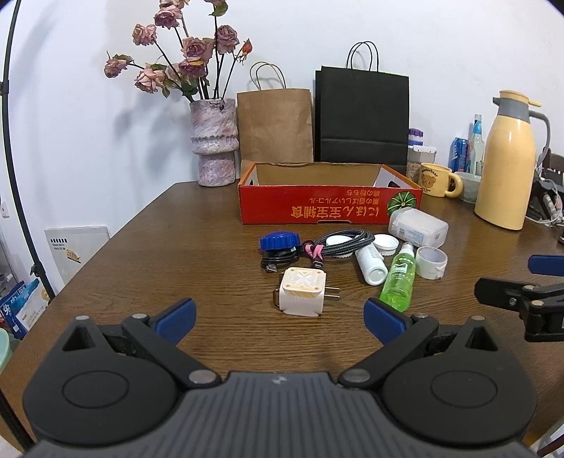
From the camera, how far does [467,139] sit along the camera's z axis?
2.448 ft

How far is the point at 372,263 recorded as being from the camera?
29.1 cm

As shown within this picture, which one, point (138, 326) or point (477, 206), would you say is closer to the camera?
point (138, 326)

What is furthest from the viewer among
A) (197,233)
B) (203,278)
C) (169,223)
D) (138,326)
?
(169,223)

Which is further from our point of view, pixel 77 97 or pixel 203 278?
pixel 77 97

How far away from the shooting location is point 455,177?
58.2 cm

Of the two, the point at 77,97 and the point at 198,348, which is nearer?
the point at 198,348

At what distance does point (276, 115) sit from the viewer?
26.58 inches

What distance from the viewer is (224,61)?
2.139ft

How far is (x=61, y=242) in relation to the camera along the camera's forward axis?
0.889m

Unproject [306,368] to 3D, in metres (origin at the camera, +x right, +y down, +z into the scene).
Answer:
(0.021, 0.110, 0.197)

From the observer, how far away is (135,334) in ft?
0.248

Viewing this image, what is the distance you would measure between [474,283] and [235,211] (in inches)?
17.62

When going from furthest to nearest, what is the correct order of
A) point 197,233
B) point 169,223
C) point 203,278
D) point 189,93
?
point 189,93, point 169,223, point 197,233, point 203,278

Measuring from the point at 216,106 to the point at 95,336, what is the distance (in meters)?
0.655

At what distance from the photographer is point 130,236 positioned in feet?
1.417

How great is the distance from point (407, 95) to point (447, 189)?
28.6 cm

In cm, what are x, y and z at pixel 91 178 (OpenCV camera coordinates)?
(-71.4, -21.2, 78.9)

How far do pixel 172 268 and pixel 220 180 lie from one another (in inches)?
16.20

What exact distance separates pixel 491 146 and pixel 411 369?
620mm

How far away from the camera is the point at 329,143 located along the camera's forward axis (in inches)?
26.02

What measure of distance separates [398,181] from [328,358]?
1.469ft

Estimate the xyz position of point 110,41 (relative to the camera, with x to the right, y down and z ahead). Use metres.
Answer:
(-0.592, -0.672, 0.574)
